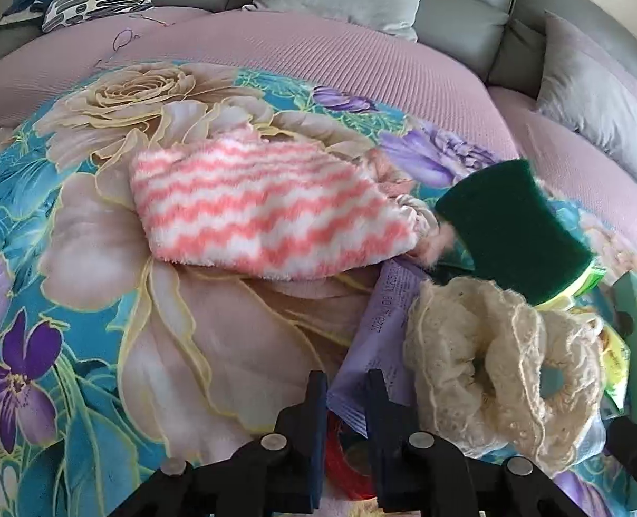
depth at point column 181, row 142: 8.6 inches
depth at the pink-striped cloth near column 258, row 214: 6.5 inches
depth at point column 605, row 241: 11.1 inches
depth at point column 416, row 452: 2.6 inches
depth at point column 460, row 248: 7.0 inches
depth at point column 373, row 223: 6.3 inches
